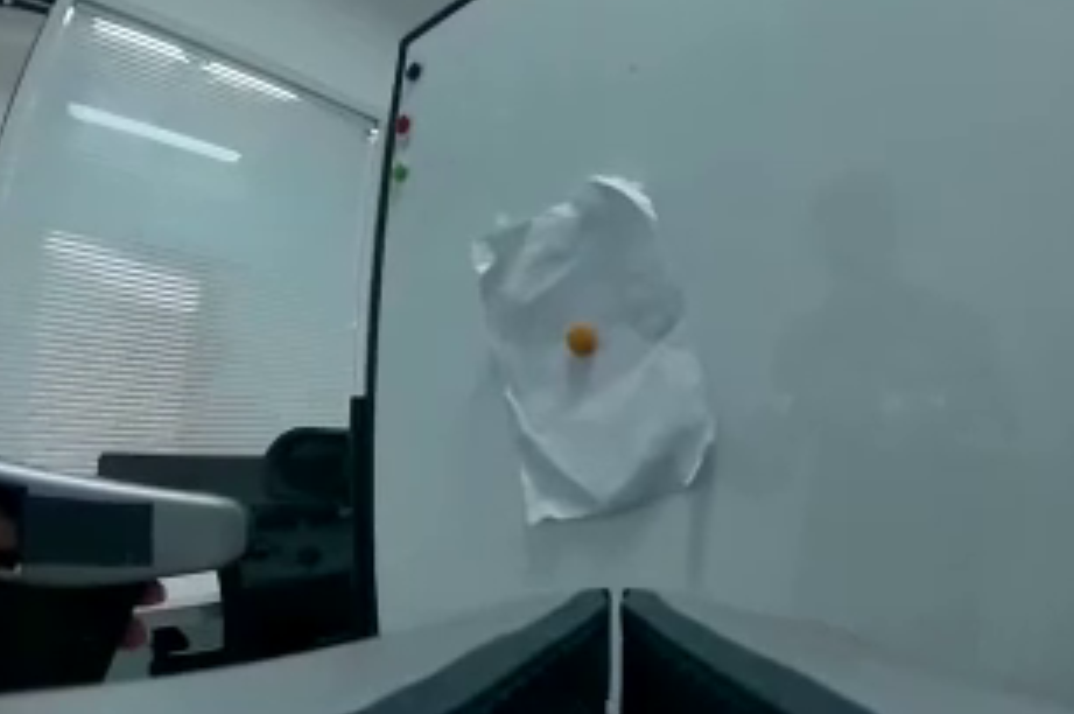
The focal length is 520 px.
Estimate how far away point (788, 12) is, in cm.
41.5
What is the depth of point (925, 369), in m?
0.33
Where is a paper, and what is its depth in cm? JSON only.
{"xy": [610, 425], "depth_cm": 45.0}
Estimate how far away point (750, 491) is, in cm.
38.0
